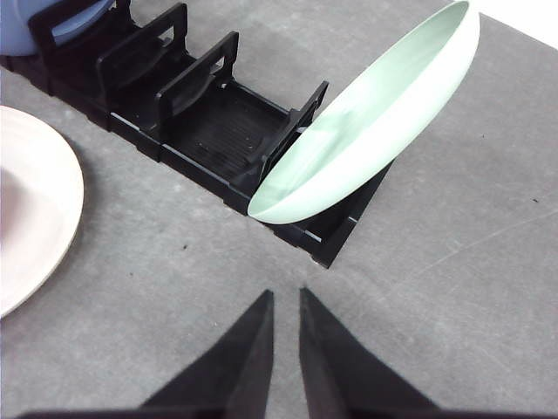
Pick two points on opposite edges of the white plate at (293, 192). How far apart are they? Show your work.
Actual size ≈ 16.3 cm
Opposite edges: (267, 222), (479, 18)
Size in the image = √((479 − 267)² + (222 − 18)²) = 294 px
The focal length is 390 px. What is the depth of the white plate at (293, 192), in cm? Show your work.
Distance from the camera = focal length × actual size / size in the image = 390 × 16.3 / 294 = 21.6 cm
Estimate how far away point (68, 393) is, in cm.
25.2
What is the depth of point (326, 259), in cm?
31.9
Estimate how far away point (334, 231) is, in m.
0.287
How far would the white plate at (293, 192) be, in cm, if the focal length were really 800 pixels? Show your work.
Distance from the camera = focal length × actual size / size in the image = 800 × 16.3 / 294 = 44.4 cm
